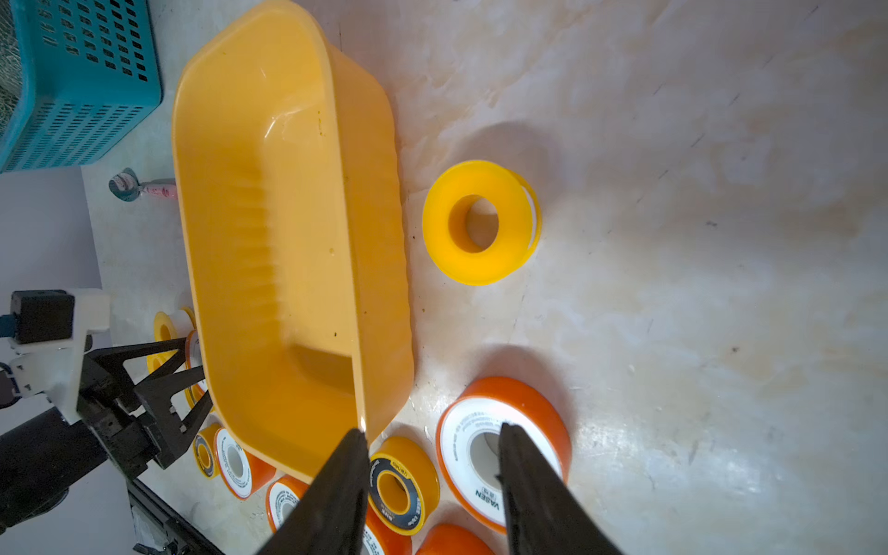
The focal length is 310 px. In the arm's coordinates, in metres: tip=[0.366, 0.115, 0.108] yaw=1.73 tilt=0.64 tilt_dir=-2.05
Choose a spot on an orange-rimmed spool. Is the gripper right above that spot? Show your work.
Orange-rimmed spool: pixel (495, 401)
Going straight down, the gripper lands at: (524, 350)
Error right in the picture ≈ -0.008 m
Error up in the picture ≈ -0.021 m
Picture right, in the arm's axes = (cos(yaw), sin(yaw)) = (cos(1.73), sin(1.73)) = (-0.159, 0.987)
Picture up, in the arm's axes = (-sin(yaw), cos(yaw)) = (-0.987, -0.159)
Move = error right · picture right + error up · picture up = -0.008 · (-0.159, 0.987) + (-0.021) · (-0.987, -0.159) = (0.022, -0.005) m
Goal = tip + move = (0.366, 0.115) + (0.022, -0.005) = (0.388, 0.110) m
Length of the move = √(0.022² + (-0.005)²) = 0.023 m
Lined up (within 0.02 m)? 0.023 ≥ 0.02, so no
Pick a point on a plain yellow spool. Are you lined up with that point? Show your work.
Plain yellow spool: pixel (476, 180)
Going straight down, the gripper lands at: (524, 350)
Error right in the picture ≈ -0.019 m
Error up in the picture ≈ 0.086 m
Picture right, in the arm's axes = (cos(yaw), sin(yaw)) = (cos(1.73), sin(1.73)) = (-0.159, 0.987)
Picture up, in the arm's axes = (-sin(yaw), cos(yaw)) = (-0.987, -0.159)
Move = error right · picture right + error up · picture up = -0.019 · (-0.159, 0.987) + 0.086 · (-0.987, -0.159) = (-0.082, -0.032) m
Goal = tip + move = (0.366, 0.115) + (-0.082, -0.032) = (0.284, 0.083) m
Length of the move = √((-0.082)² + (-0.032)²) = 0.088 m
Lined up (within 0.02 m)? 0.088 ≥ 0.02, so no
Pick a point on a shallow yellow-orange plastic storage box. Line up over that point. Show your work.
Shallow yellow-orange plastic storage box: pixel (285, 158)
Going straight down, the gripper lands at: (524, 350)
Error right in the picture ≈ -0.200 m
Error up in the picture ≈ 0.119 m
Picture right, in the arm's axes = (cos(yaw), sin(yaw)) = (cos(1.73), sin(1.73)) = (-0.159, 0.987)
Picture up, in the arm's axes = (-sin(yaw), cos(yaw)) = (-0.987, -0.159)
Move = error right · picture right + error up · picture up = -0.200 · (-0.159, 0.987) + 0.119 · (-0.987, -0.159) = (-0.086, -0.216) m
Goal = tip + move = (0.366, 0.115) + (-0.086, -0.216) = (0.280, -0.101) m
Length of the move = √((-0.086)² + (-0.216)²) = 0.232 m
Already lined up (within 0.02 m)? 0.232 ≥ 0.02, so no
